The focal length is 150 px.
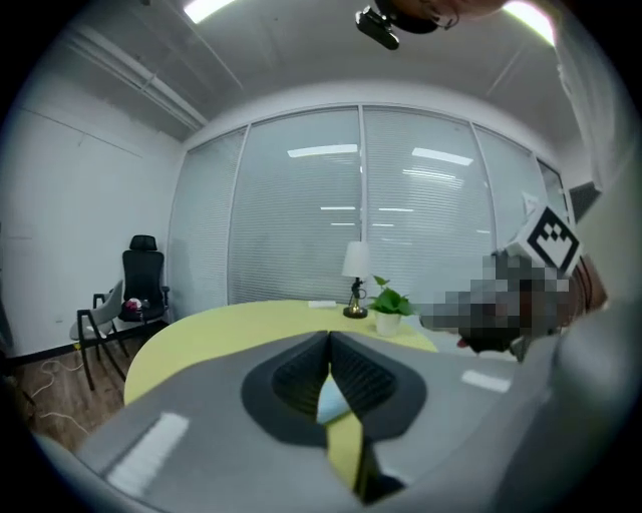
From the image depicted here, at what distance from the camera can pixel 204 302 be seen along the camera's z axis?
1201mm

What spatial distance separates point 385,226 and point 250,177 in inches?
45.90

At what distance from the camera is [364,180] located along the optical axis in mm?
976

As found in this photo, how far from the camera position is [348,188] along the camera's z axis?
1.00 m

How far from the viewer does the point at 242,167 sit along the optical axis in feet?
3.83

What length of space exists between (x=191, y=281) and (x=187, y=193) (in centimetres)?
98.8

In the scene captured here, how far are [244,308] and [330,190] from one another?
93.4cm

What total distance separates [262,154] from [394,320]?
4.999 feet

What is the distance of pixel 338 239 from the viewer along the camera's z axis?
1.01m

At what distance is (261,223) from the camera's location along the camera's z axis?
110.8 cm

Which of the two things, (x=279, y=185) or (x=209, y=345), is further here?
(x=279, y=185)

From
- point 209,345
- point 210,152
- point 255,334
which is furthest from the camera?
point 210,152

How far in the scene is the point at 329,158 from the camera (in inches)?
40.68

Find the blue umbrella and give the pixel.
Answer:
[331,403]

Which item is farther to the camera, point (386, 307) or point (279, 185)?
point (279, 185)

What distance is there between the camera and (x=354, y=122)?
1.01 metres

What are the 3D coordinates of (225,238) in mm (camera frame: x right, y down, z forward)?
(-843, -146, 1163)

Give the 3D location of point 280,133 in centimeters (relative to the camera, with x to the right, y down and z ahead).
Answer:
(-38.9, -110.6, 112.0)
